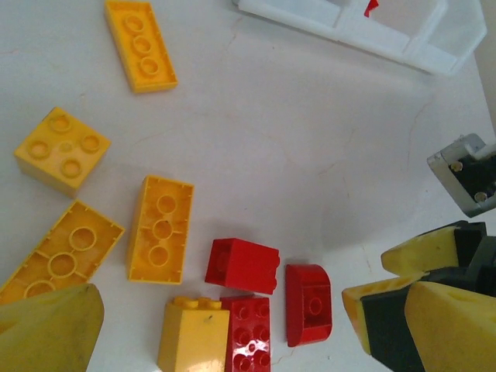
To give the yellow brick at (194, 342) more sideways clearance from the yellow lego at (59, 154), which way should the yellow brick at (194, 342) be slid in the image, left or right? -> right
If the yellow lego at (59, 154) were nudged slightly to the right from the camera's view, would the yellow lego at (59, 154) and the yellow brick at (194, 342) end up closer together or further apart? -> closer together
